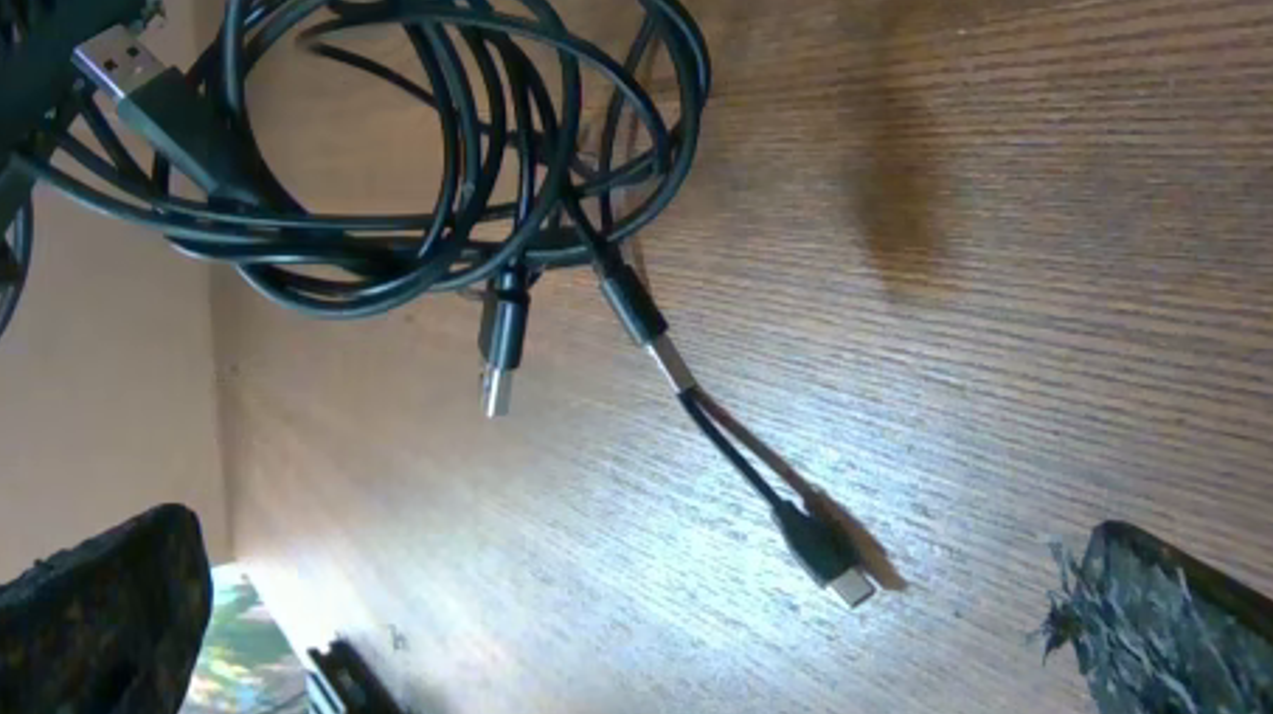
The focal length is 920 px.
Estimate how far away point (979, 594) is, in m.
0.179
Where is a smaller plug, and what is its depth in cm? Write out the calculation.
Location: (816, 541)
Edges: (797, 510), (859, 603)
Apparent size = sqrt((859 - 797)**2 + (603 - 510)**2) = 112 px
True size ~ 2.4 cm
Distance from the camera = focal length * true size / apparent size = 920 * 2.4 / 112 = 19.7 cm
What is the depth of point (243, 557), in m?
0.800
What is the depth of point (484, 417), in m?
0.363
